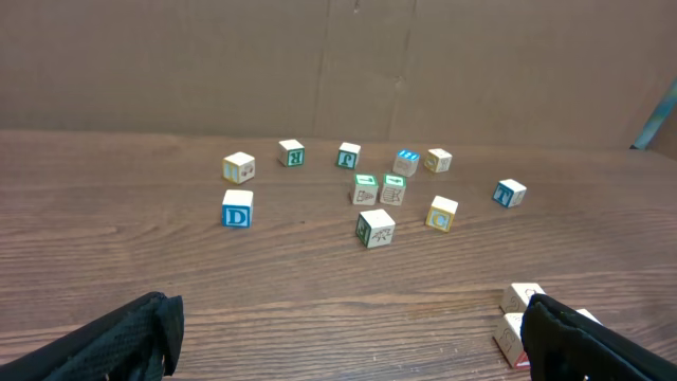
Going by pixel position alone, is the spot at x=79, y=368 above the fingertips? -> No.
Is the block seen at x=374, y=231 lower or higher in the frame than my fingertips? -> Higher.
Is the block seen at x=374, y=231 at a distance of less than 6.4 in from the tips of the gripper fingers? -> No.
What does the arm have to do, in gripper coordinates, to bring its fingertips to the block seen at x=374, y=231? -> Right 1.5 in, down 5.1 in, forward 9.7 in.
